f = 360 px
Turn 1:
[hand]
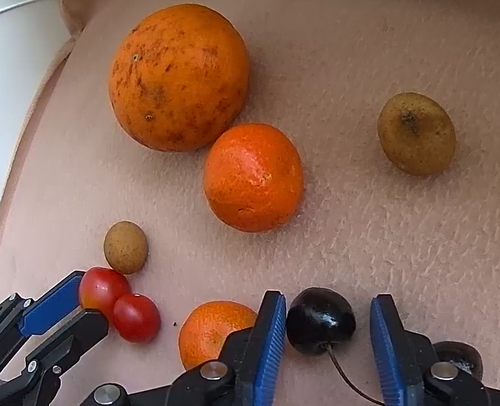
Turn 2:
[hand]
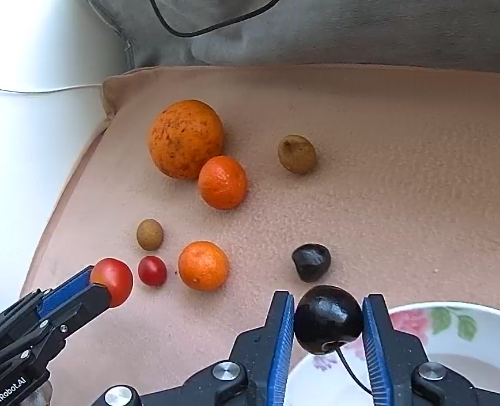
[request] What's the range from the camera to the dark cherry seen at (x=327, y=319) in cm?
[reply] 11 cm
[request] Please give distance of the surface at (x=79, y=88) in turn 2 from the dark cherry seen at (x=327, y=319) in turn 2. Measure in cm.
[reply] 47 cm
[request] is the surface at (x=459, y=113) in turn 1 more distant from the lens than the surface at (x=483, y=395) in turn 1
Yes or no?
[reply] Yes
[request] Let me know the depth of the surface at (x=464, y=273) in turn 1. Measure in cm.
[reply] 10 cm
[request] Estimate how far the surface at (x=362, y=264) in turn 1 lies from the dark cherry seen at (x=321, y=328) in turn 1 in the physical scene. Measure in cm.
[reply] 3 cm
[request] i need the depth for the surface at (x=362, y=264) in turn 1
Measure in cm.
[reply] 12 cm
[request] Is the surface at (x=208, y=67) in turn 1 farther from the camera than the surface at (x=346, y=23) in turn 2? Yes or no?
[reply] No
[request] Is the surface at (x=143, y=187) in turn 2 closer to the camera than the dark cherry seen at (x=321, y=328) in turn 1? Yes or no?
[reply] No
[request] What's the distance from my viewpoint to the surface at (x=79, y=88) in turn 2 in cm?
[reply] 44 cm
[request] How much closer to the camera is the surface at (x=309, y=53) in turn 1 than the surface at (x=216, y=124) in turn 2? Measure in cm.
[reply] 15 cm
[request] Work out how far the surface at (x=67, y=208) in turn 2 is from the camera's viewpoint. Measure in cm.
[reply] 44 cm
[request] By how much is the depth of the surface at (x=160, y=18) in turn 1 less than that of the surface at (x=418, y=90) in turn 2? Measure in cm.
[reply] 9 cm
